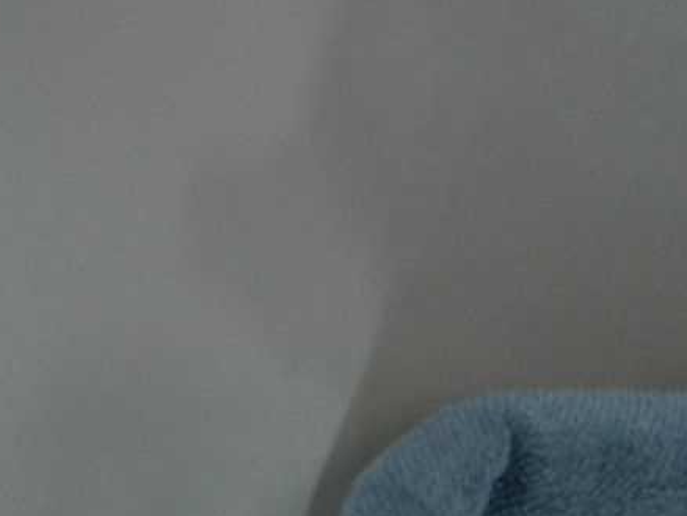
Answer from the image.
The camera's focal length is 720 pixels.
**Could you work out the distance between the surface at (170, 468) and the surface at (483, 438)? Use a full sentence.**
Taking depth into account, the surface at (170, 468) and the surface at (483, 438) are 0.100 m apart.

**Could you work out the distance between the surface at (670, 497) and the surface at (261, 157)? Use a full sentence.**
Taking depth into account, the surface at (670, 497) and the surface at (261, 157) are 0.124 m apart.

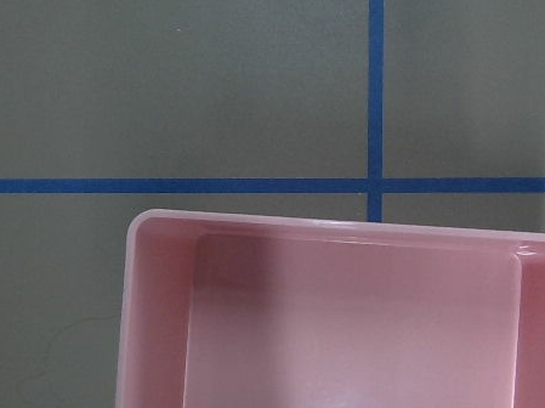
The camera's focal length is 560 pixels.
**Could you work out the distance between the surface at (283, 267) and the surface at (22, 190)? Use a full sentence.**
Taking depth into account, the surface at (283, 267) and the surface at (22, 190) are 0.196 m apart.

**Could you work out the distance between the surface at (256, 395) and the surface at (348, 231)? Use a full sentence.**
Taking depth into account, the surface at (256, 395) and the surface at (348, 231) are 0.149 m apart.

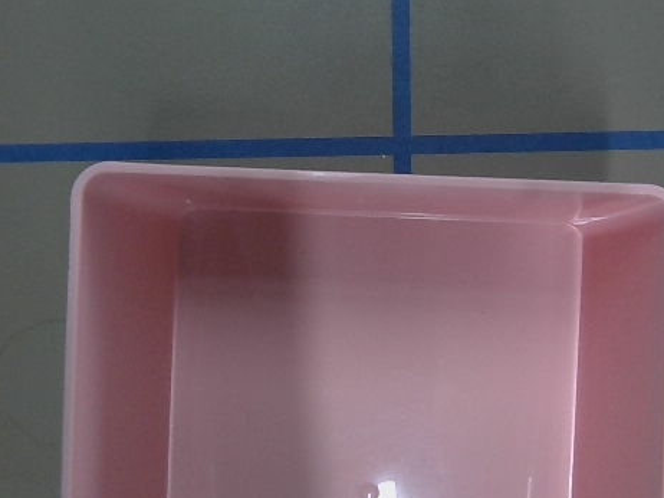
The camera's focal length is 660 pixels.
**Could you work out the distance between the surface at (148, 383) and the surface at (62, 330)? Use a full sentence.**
Taking depth into account, the surface at (148, 383) and the surface at (62, 330) are 0.073 m apart.

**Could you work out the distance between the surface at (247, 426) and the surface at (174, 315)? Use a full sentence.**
Taking depth into account, the surface at (247, 426) and the surface at (174, 315) are 0.073 m apart.

